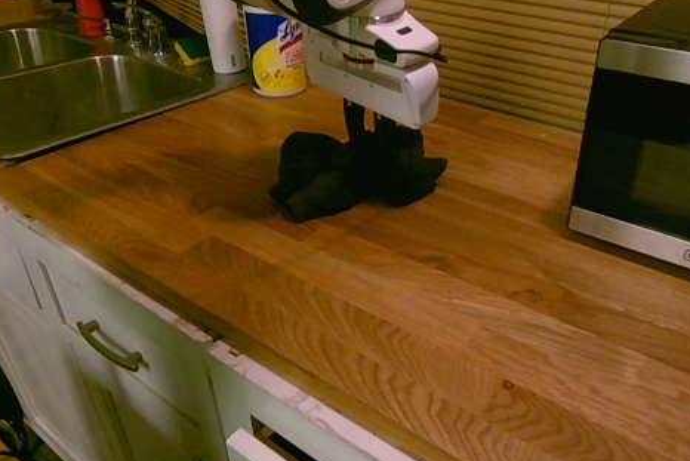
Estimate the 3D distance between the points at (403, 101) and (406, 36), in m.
0.073
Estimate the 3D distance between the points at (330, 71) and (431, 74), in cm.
15.1
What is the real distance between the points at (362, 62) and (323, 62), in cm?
8.5
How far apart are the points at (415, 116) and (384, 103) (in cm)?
5.1
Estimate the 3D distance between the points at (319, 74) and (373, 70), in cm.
10.4
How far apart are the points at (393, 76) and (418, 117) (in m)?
0.056
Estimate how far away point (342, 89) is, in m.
0.744
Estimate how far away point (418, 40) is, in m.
0.646
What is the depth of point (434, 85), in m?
0.667
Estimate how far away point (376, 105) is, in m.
0.713
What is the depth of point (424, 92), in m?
0.658
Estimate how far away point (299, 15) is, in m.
0.568
